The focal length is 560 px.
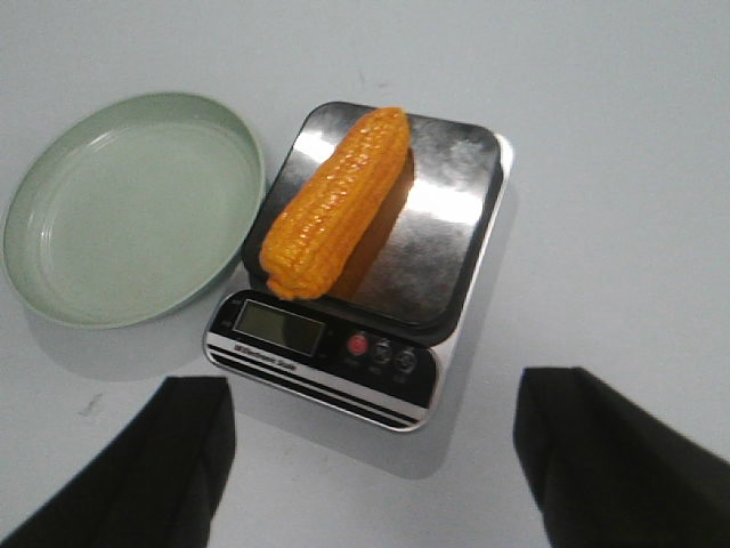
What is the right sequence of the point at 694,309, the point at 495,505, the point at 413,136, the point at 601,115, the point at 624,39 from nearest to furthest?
the point at 495,505, the point at 694,309, the point at 413,136, the point at 601,115, the point at 624,39

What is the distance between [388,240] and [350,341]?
64 mm

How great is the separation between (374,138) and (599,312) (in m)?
0.17

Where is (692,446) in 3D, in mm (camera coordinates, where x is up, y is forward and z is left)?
(-27, 83, -48)

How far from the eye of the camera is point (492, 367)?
32.5 cm

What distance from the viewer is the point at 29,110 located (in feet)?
1.66

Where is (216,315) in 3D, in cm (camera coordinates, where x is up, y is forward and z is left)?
(-3.4, 34.8, 9.0)

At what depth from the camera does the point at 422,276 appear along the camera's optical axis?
1.046 ft

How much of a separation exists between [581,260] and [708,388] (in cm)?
9.5

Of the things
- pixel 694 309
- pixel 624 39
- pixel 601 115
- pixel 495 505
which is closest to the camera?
pixel 495 505

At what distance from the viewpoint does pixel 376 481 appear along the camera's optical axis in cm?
31.1

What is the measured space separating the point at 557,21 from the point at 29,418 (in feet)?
1.55

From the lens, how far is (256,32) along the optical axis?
1.636 ft

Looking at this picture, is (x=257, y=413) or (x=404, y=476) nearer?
(x=404, y=476)

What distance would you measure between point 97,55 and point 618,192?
0.46m

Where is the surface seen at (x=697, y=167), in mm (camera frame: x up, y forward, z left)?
(60, 362, -214)

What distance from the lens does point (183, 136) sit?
0.44 m

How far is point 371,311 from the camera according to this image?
1.042 ft

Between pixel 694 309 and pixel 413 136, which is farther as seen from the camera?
pixel 413 136

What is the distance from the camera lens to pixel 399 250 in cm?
32.9

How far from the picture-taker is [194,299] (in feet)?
1.18

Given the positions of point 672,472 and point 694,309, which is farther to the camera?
point 694,309

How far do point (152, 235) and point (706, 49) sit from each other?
418 millimetres
